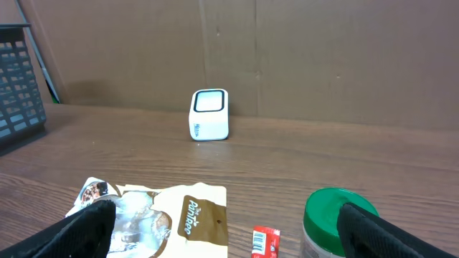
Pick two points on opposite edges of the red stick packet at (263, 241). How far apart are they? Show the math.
Actual span ≈ 3.2 cm
Opposite edges: (253, 241), (278, 243)
Apparent span = √((278 - 253)² + (243 - 241)²) = 25 px
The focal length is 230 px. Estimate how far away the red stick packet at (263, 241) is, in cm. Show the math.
Depth = focal length · actual span / apparent span = 230 · 3.2 / 25 = 29.4 cm
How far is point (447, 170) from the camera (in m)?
0.386
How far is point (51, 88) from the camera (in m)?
0.951
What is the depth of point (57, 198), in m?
0.394
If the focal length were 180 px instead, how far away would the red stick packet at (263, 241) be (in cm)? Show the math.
Depth = focal length · actual span / apparent span = 180 · 3.2 / 25 = 23.0 cm
